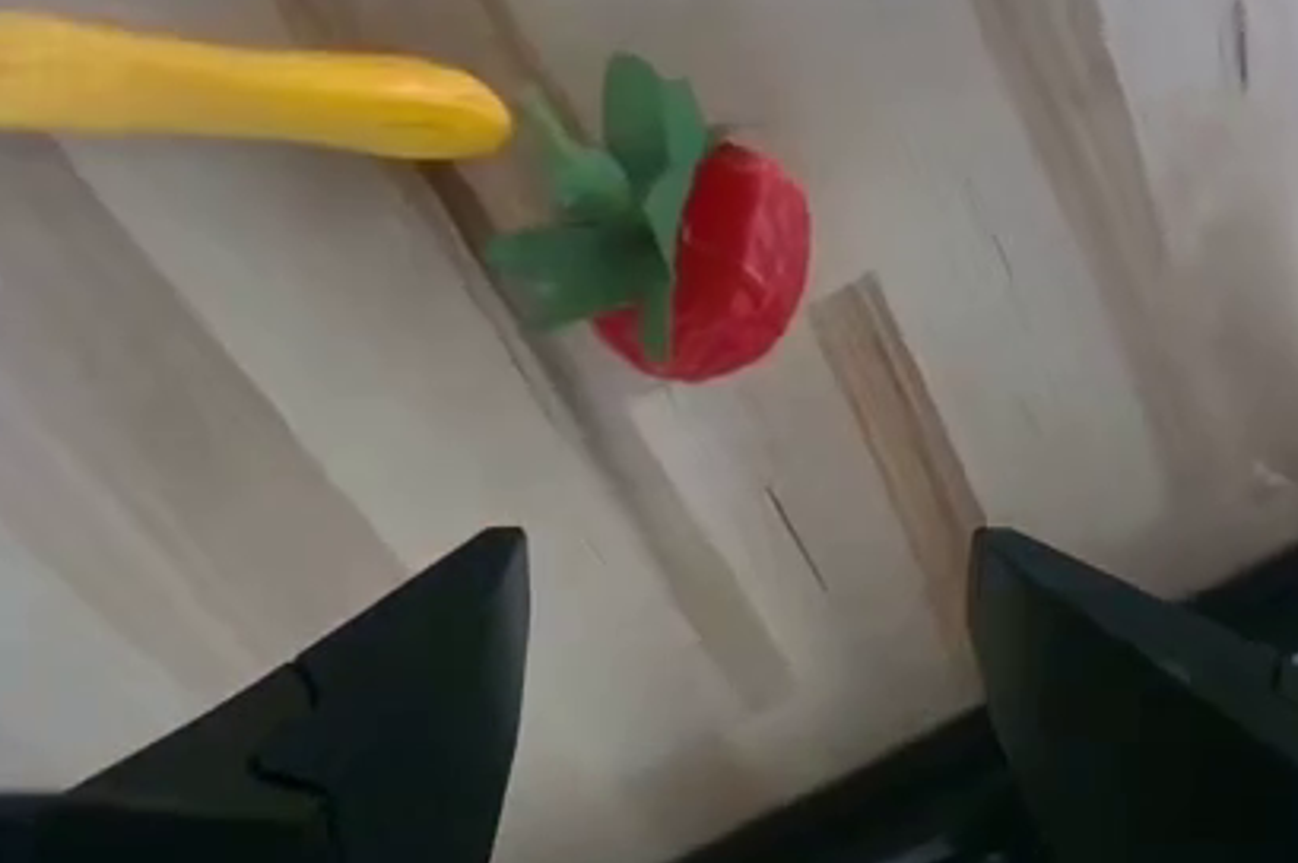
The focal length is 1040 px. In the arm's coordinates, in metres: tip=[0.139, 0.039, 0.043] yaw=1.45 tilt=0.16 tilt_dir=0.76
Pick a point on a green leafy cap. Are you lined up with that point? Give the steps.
Green leafy cap: at (588, 268)
Spot straight below the gripper: (701, 355)
Offset right in the image ≈ -0.018 m
Offset up in the image ≈ 0.024 m
Image right, in the arm's axes = (cos(yaw), sin(yaw)) = (cos(1.45), sin(1.45)) = (0.121, 0.993)
Image up, in the arm's axes = (-sin(yaw), cos(yaw)) = (-0.993, 0.121)
Move = offset right × image right + offset up × image up = -0.018 × (0.121, 0.993) + 0.024 × (-0.993, 0.121) = (-0.026, -0.015) m
Goal = tip + move = (0.139, 0.039) + (-0.026, -0.015) = (0.113, 0.024) m
Length of the move = √((-0.026)² + (-0.015)²) = 0.030 m
Lined up (within 0.02 m)? 0.030 ≥ 0.02, so no
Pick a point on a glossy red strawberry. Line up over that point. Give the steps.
Glossy red strawberry: at (671, 258)
Spot straight below the gripper: (701, 355)
Offset right in the image ≈ -0.008 m
Offset up in the image ≈ 0.025 m
Image right, in the arm's axes = (cos(yaw), sin(yaw)) = (cos(1.45), sin(1.45)) = (0.121, 0.993)
Image up, in the arm's axes = (-sin(yaw), cos(yaw)) = (-0.993, 0.121)
Move = offset right × image right + offset up × image up = -0.008 × (0.121, 0.993) + 0.025 × (-0.993, 0.121) = (-0.026, -0.005) m
Goal = tip + move = (0.139, 0.039) + (-0.026, -0.005) = (0.113, 0.034) m
Length of the move = √((-0.026)² + (-0.005)²) = 0.026 m
Lined up before the move (within 0.02 m)? 0.026 ≥ 0.02, so no
